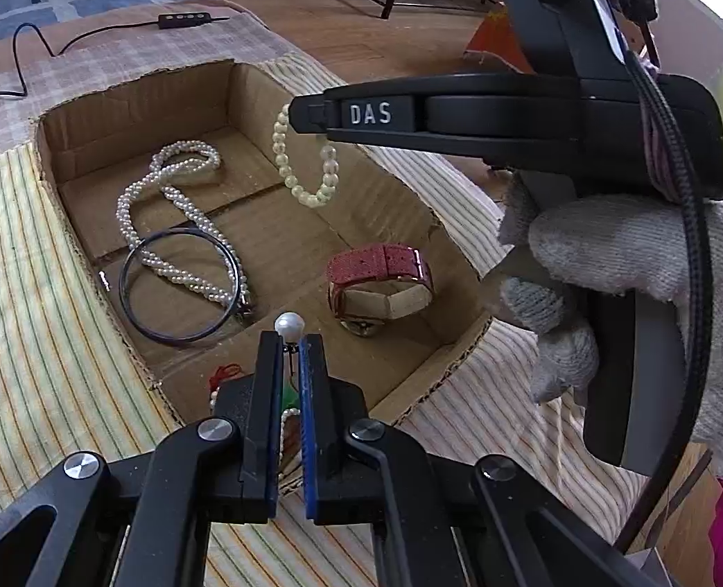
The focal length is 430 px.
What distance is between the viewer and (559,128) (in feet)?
0.268

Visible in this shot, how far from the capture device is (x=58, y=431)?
0.166 metres

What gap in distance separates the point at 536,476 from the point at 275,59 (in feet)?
1.482

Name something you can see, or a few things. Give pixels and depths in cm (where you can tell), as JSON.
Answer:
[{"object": "cream bead bracelet", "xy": [307, 174]}, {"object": "dark bangle", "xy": [141, 317]}, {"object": "pearl earring", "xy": [290, 325]}, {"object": "red watch", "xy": [380, 275], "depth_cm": 20.8}, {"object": "open cardboard box", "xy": [141, 105], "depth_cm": 24.7}, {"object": "pearl necklace", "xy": [175, 209]}]

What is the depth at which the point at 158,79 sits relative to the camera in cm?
24.3

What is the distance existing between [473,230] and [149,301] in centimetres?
25.4

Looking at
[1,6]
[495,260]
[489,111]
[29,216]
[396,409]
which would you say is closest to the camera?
[489,111]

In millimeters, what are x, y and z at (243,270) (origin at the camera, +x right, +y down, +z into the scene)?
(-71, -13, 251)

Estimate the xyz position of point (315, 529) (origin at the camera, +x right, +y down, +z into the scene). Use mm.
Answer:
(-18, 118, 188)

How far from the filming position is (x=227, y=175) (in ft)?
0.930

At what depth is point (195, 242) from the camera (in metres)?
0.248

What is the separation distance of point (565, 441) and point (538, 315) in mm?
192

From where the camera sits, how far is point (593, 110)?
0.250 feet

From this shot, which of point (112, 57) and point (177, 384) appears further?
point (112, 57)

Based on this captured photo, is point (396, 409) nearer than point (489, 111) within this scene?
No

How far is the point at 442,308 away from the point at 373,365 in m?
0.054

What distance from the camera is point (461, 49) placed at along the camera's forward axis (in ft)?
5.124

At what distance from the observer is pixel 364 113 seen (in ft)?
0.373
